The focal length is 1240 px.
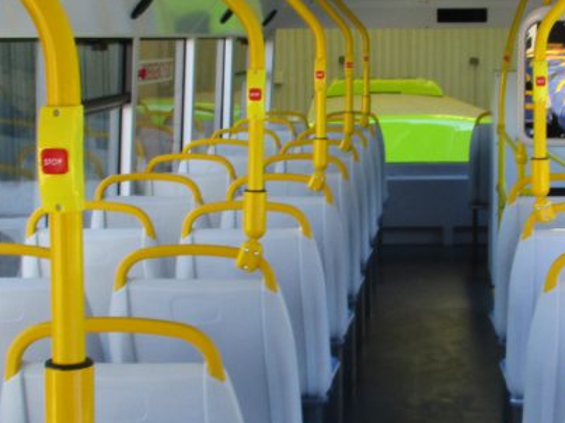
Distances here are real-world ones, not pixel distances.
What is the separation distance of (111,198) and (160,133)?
2762 millimetres

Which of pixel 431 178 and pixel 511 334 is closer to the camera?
pixel 511 334

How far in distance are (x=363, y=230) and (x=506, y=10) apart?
2.85m

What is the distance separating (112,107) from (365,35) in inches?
141

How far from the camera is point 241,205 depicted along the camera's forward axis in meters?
5.44

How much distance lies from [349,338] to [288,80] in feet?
35.7

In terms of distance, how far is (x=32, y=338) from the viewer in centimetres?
291

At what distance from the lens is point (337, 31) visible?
15.5m

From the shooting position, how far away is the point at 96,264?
4951mm

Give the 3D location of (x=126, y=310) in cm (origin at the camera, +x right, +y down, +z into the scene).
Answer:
(-48, 30, 391)

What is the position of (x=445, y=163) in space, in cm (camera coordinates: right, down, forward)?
(150, -44, 1136)

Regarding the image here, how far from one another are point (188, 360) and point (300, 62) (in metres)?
14.2

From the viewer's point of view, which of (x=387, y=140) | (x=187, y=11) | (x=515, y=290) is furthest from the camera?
(x=387, y=140)

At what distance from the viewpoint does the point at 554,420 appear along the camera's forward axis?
3.80m

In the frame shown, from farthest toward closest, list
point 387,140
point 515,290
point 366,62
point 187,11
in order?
point 387,140
point 366,62
point 187,11
point 515,290

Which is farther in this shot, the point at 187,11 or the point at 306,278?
the point at 187,11

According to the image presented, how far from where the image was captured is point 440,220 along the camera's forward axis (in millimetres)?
11350

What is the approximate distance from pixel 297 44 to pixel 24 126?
427 inches

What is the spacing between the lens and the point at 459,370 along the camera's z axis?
284 inches

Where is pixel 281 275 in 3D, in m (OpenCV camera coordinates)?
(0.00, 0.26, 5.03)

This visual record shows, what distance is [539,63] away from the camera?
21.0 feet

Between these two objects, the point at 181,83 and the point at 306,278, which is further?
the point at 181,83

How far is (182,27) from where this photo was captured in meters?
8.48
